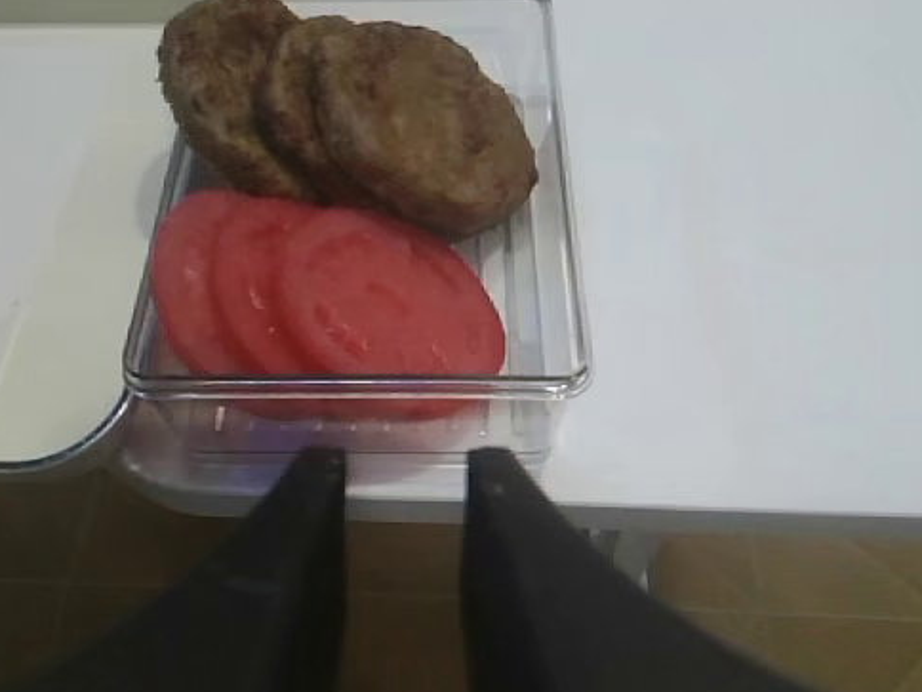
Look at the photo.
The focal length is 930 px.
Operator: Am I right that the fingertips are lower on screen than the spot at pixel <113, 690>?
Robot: No
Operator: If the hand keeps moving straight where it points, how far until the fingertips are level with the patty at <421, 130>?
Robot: 224 millimeters
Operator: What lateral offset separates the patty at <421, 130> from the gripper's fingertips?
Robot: Right by 7 millimeters
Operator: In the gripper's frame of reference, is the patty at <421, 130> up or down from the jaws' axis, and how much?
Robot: Up by 19 millimeters
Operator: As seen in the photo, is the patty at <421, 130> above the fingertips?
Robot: Yes
